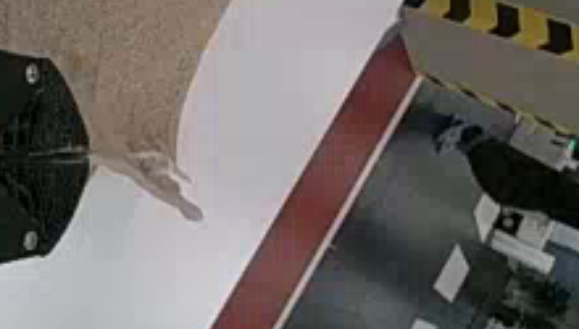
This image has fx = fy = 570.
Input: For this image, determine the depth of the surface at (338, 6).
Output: 43.1 centimetres.
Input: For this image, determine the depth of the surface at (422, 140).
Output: 368.9 centimetres.
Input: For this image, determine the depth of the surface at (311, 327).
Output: 343.5 centimetres.
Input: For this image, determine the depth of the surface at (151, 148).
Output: 31.1 centimetres.
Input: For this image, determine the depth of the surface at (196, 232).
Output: 40.7 centimetres.
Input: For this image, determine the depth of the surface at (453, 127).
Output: 411.1 centimetres.
